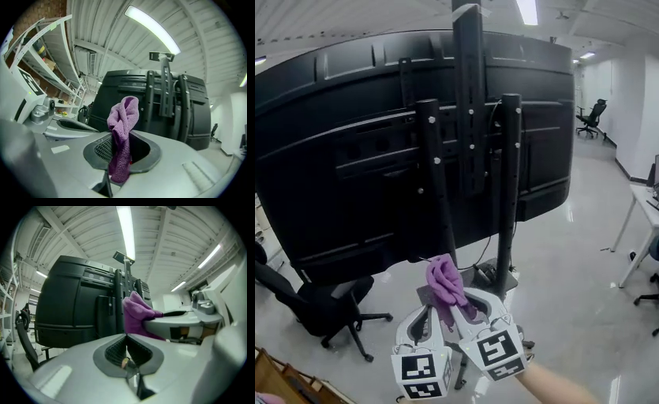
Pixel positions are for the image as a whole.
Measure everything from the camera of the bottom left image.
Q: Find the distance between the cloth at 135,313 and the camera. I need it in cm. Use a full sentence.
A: In camera coordinates, the cloth at 135,313 has a depth of 11.5 cm.
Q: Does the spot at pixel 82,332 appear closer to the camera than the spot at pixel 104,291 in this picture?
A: Yes.
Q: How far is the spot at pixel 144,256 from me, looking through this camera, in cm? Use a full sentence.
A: The spot at pixel 144,256 is at a depth of 142.7 cm.
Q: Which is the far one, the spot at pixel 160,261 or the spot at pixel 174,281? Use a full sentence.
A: Out of the spot at pixel 160,261 and the spot at pixel 174,281, the one further from the camera is the spot at pixel 174,281.
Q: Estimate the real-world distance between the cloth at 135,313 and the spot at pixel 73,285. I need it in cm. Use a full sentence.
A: The actual distance between the cloth at 135,313 and the spot at pixel 73,285 is close to 41.8 cm.
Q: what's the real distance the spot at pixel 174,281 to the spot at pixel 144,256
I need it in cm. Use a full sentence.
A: In the real scene, the spot at pixel 174,281 and the spot at pixel 144,256 are separated by 259.3 cm, point to point.
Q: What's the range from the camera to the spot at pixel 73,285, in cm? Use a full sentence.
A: Seen from the camera, the spot at pixel 73,285 lies at a depth of 29.4 cm.
